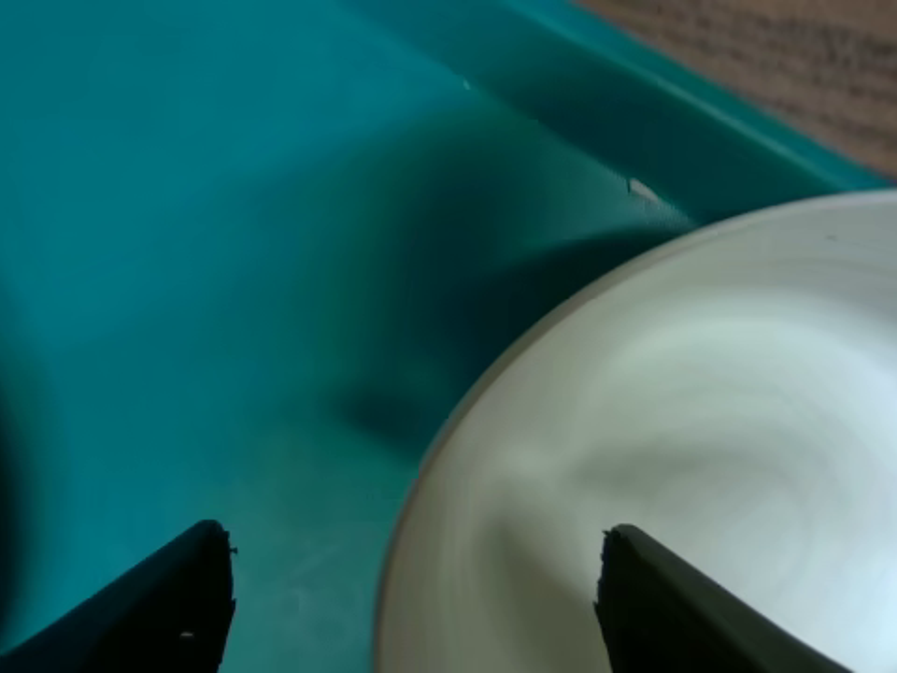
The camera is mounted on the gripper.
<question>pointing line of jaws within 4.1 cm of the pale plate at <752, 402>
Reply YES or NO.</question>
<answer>NO</answer>
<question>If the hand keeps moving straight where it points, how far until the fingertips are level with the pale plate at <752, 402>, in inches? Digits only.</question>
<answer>1.2</answer>
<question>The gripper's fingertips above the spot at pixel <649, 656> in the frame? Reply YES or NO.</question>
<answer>YES</answer>
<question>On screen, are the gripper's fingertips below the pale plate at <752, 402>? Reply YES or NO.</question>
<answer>YES</answer>
